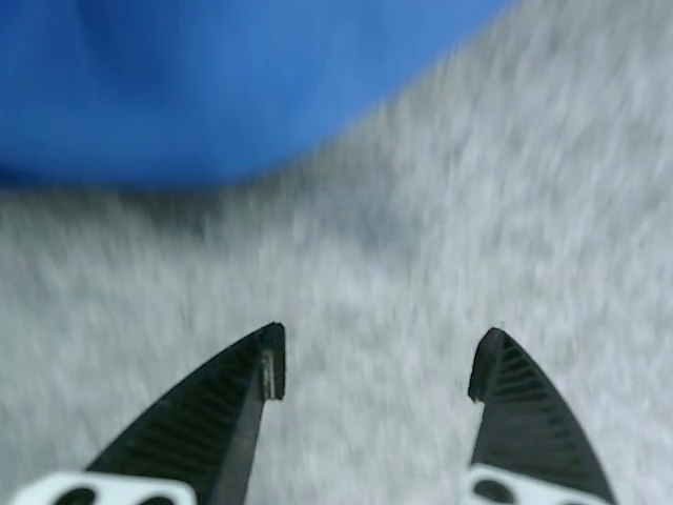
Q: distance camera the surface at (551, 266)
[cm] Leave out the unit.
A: 15.1
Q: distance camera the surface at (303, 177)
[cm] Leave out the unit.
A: 14.2
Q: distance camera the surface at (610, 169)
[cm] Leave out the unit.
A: 14.2
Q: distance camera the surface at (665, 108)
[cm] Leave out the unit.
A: 13.7
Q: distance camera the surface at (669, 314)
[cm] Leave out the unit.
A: 15.6
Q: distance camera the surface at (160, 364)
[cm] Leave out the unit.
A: 16.2
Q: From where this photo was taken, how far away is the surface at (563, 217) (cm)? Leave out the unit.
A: 14.6
